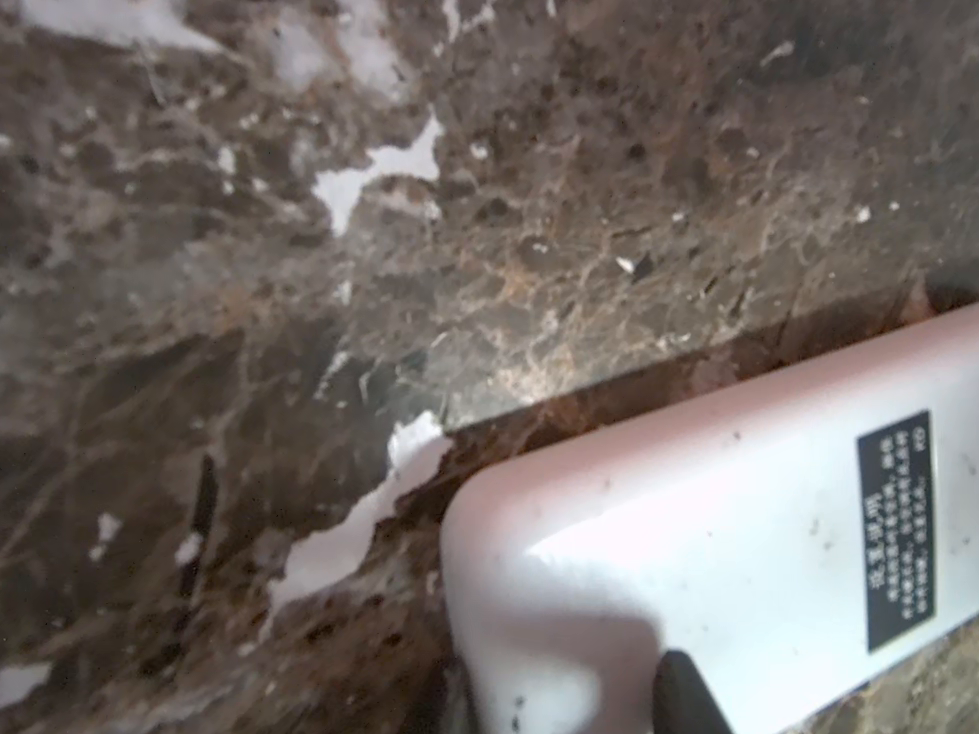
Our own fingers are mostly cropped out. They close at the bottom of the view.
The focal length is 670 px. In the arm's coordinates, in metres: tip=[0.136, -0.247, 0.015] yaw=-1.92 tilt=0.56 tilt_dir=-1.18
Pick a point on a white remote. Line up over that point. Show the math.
White remote: pixel (739, 515)
Where the gripper would land: (548, 695)
Offset right in the image ~ 0.029 m
Offset up in the image ~ 0.021 m
Image right, in the arm's axes = (cos(yaw), sin(yaw)) = (cos(-1.92), sin(-1.92)) = (-0.342, -0.940)
Image up, in the arm's axes = (-sin(yaw), cos(yaw)) = (0.940, -0.342)
Move = offset right * image right + offset up * image up = 0.029 * (-0.342, -0.940) + 0.021 * (0.940, -0.342) = (0.010, -0.034) m
Target = tip + move = (0.136, -0.247) + (0.010, -0.034) = (0.146, -0.281) m
Distance to move = sqrt(0.010**2 + (-0.034)**2) = 0.035 m
Lined up to begin with (within 0.02 m)? 0.035 >= 0.02, so no
